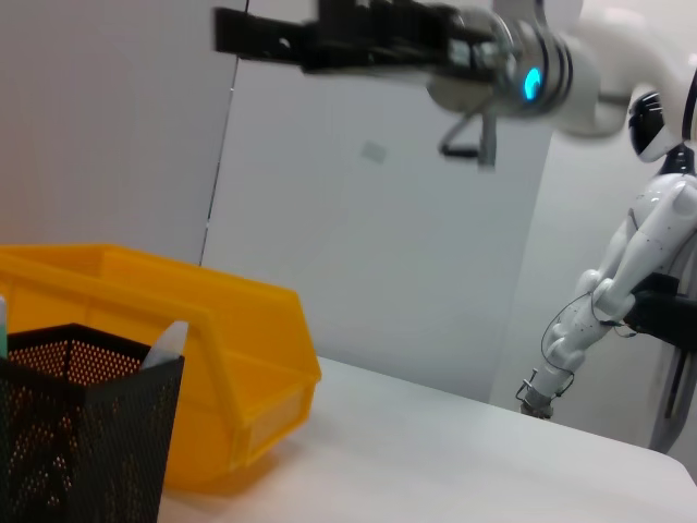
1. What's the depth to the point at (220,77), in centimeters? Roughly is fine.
83
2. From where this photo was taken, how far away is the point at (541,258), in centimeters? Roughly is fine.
245
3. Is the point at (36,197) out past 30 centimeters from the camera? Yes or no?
Yes.
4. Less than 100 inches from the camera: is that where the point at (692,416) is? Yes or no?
Yes.
